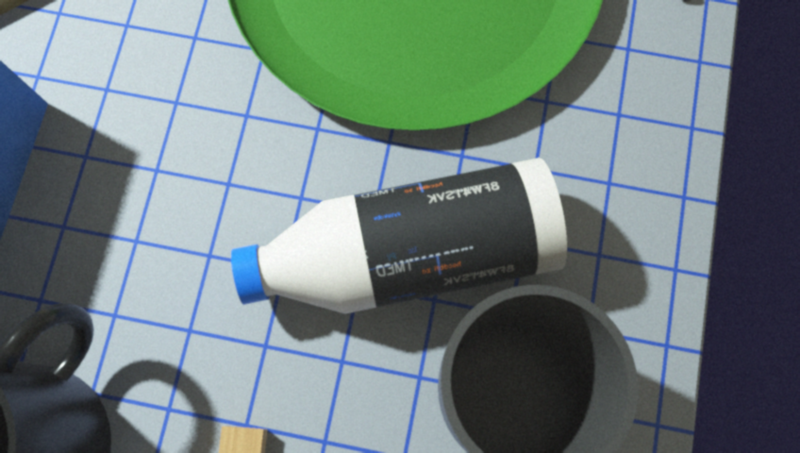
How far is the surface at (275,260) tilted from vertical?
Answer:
62°
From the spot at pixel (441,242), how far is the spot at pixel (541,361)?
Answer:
0.094m
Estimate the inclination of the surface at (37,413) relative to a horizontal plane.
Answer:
90°
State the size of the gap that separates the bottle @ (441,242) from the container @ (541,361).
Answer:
0.015m
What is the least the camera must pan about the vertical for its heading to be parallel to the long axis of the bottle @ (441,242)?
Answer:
80°
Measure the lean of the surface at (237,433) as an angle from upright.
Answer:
90°
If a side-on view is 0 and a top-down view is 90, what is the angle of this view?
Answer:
76°
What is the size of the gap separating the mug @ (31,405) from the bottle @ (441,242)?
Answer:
0.073m
